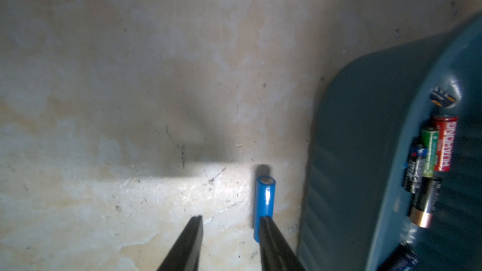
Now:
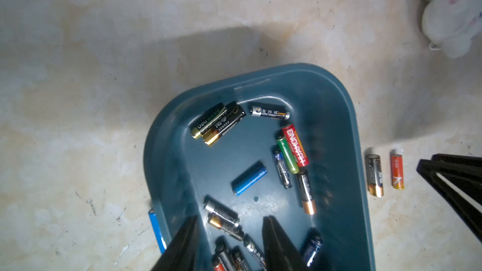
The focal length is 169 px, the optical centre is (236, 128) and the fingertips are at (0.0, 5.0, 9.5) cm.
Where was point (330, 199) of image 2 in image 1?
[464, 217]
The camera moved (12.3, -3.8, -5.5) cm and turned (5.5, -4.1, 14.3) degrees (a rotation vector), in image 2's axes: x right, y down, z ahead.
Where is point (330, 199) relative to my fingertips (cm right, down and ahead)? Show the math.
In image 1: (464, 217)
Lens distortion: small
With the camera's turn undone = (464, 217) rotated by (-5.5, 4.1, -14.3) degrees = (534, 179)
Disparity in x = 534 - 330 = 204 px
Pixels from centre = 534 - 236 = 298 px
Depth = (focal length * move right - pixels from centre * move ahead) / disparity = (169 * 12.3 - 298 * (-5.5)) / 204 = (2078.7 - (-1639)) / 204 = 3717.7 / 204 = 18.2 cm
Right of the camera ~ 10.2 cm
Down from the camera ~ 7.2 cm
From the fingertips = (right, down, depth) - fingertips = (10.2, 7.2, 18.2) - (0.0, 5.0, 9.5) = (10.2, 2.2, 8.7) cm
Between the fingers? no
